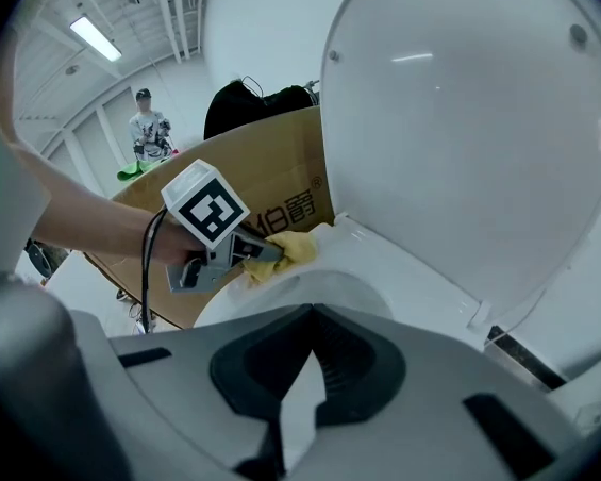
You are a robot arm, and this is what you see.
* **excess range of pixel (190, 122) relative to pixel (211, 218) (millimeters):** 2001
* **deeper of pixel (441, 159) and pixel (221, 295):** pixel (221, 295)
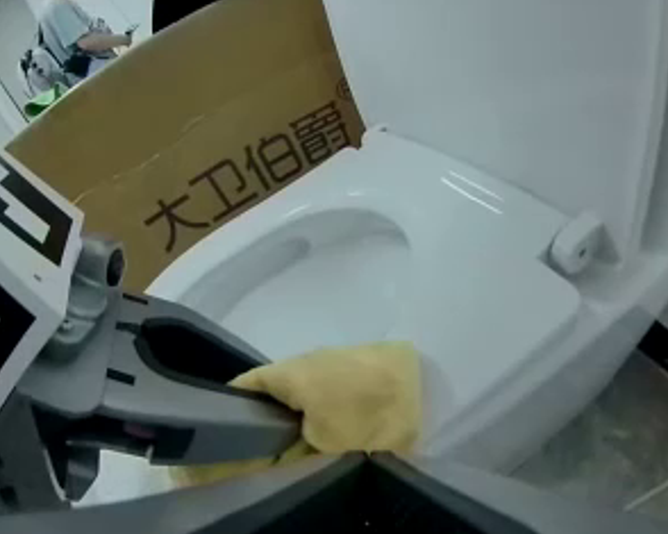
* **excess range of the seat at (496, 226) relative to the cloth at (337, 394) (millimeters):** 67
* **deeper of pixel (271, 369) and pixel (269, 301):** pixel (269, 301)
